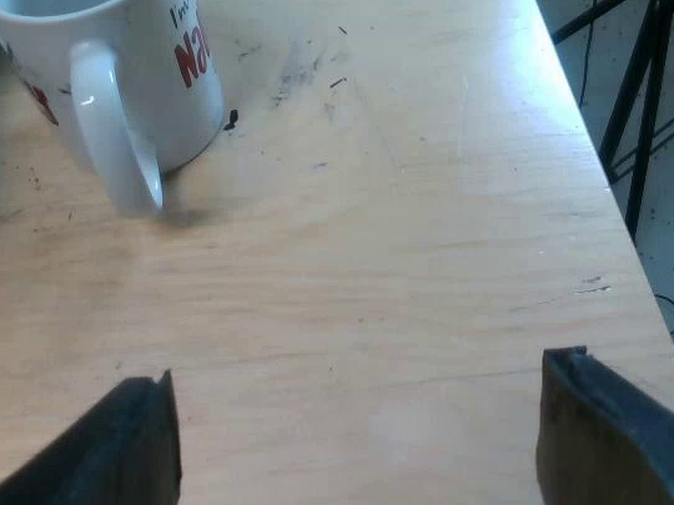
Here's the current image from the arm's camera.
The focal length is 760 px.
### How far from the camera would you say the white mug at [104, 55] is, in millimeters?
About 283 millimeters.

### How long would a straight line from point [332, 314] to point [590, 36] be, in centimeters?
About 127.6 centimeters.

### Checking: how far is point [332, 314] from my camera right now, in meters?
About 0.311 meters.

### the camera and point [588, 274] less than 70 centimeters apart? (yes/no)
Yes.

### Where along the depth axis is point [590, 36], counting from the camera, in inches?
About 55.8 inches.

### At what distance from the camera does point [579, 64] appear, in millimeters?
About 1401 millimeters.

